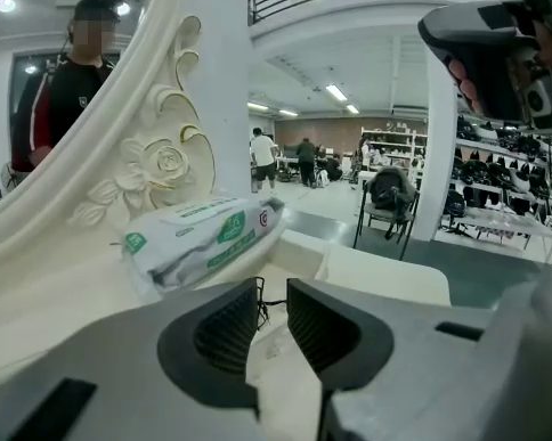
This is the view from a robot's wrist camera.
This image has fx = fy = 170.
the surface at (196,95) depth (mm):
227
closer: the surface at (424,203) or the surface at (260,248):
surface at (260,248)
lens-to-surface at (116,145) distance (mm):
139
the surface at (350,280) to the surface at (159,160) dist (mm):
329
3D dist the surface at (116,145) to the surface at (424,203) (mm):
2336
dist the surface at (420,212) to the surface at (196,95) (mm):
2277
